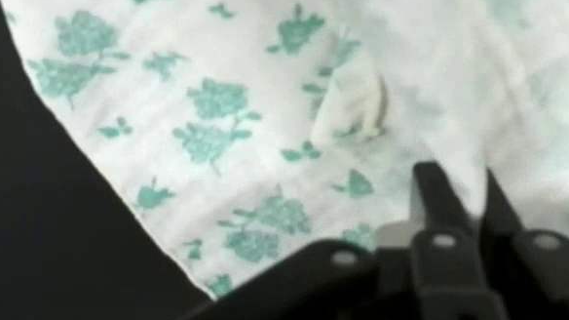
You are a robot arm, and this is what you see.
Query: How far is the point at column 257, row 15 from me, looking through this camera? Round it.
Result: 17 centimeters
Query: Which of the point at column 18, row 263 and the towel @ column 215, row 31 is the camera farther from?
Result: the point at column 18, row 263
Query: Give the depth of the point at column 251, row 106 relative to the camera. Round it.
Result: 17 centimeters
Query: what depth is the point at column 193, row 13 at
Round it.
Result: 17 centimeters
